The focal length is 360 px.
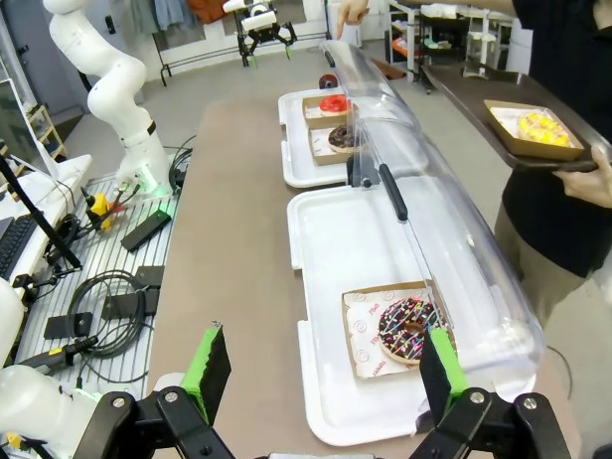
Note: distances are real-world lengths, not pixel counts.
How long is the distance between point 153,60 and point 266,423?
15.017 feet

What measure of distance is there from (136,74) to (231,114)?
1.030 ft

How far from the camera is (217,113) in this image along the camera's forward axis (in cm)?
105.4

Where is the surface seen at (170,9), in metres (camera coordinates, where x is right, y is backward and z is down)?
(-1.544, -3.380, -2.517)

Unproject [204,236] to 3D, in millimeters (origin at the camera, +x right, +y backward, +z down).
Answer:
(-196, -676, 14)

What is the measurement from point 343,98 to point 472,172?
1.539 meters

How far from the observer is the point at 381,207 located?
65.8 cm

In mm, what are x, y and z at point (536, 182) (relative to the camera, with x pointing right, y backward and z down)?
(419, -559, -89)

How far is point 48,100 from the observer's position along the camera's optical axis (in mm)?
3834

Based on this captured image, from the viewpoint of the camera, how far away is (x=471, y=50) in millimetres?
2906

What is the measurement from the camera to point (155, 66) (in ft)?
12.883

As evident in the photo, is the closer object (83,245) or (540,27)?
(540,27)

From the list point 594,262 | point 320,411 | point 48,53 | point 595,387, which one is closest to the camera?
point 320,411

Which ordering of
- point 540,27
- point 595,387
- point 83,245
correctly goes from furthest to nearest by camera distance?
point 595,387
point 83,245
point 540,27

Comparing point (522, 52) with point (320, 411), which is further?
point (522, 52)

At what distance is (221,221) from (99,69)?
1.910 feet

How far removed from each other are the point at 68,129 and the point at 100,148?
124.9cm

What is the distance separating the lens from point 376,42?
4046 millimetres

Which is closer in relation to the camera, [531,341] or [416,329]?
[531,341]

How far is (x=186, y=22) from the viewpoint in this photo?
3.671 metres

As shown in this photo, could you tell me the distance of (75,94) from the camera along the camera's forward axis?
382.3 cm

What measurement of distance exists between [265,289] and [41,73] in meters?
5.074

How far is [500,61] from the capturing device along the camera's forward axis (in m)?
3.105
